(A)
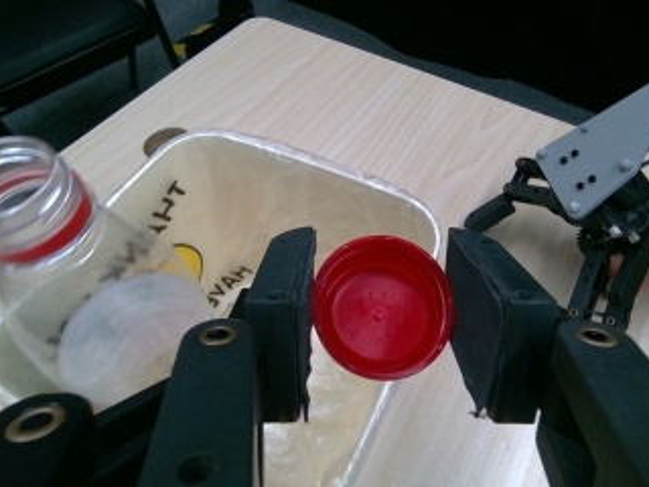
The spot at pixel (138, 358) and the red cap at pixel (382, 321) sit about 110 mm from each other.
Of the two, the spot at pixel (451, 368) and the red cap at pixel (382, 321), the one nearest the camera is the red cap at pixel (382, 321).
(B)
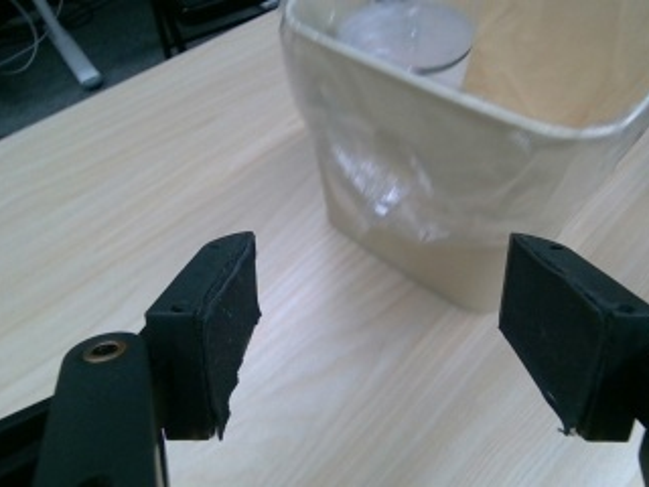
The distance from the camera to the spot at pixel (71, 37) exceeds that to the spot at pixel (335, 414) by 1516 mm.
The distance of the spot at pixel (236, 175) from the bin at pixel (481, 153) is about 228 mm.
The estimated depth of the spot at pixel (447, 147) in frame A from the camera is 437 mm.
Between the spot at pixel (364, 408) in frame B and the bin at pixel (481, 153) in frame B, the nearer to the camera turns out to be the bin at pixel (481, 153) in frame B.
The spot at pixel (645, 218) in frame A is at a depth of 255 mm.
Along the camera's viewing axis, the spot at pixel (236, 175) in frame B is 347 mm out.
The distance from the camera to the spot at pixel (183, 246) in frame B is 310 mm.
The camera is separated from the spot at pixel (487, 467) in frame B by 213 mm.
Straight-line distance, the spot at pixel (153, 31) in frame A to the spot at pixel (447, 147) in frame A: 941 mm.
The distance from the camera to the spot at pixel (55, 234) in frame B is 327 mm.
